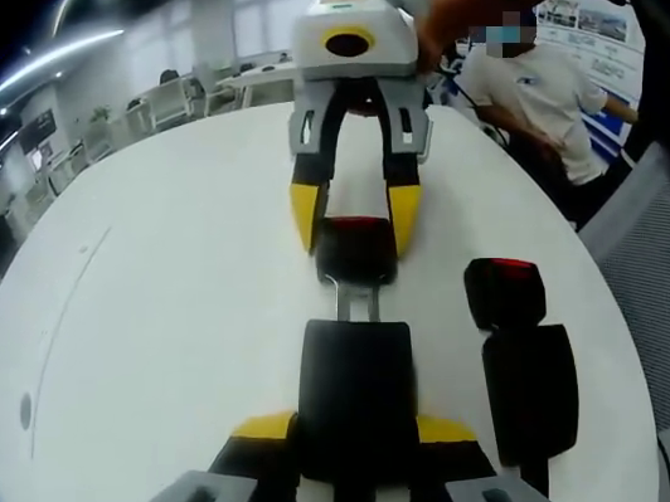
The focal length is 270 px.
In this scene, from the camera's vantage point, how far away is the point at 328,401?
9.3 cm

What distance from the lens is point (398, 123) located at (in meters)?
0.164

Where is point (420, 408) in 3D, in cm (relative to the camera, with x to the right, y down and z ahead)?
(4.3, 7.9, 11.3)

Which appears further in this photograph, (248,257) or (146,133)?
(146,133)

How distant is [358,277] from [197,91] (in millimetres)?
4003

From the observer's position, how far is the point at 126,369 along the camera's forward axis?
128 mm

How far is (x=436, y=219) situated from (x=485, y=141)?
0.295 metres

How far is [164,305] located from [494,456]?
9.18 inches

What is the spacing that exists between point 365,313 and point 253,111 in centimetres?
58.0

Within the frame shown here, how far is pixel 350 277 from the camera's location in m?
0.164

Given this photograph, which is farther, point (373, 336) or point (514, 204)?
point (514, 204)

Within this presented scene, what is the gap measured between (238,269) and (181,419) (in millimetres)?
111

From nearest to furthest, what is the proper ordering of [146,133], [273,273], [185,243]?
[273,273]
[185,243]
[146,133]

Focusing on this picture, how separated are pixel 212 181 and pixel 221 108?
277.5cm

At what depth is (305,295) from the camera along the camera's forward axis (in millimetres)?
168

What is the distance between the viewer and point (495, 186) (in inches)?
10.62

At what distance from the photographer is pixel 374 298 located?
161 millimetres

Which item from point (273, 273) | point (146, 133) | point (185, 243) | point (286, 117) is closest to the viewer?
point (273, 273)

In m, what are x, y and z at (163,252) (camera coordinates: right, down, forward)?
(-0.156, -0.004, 0.207)

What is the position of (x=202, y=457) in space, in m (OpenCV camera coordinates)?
(-0.072, 0.103, 0.095)

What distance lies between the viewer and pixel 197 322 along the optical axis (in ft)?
0.508

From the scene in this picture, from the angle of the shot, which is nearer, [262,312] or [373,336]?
[373,336]

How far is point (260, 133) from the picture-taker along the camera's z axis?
1.324 ft
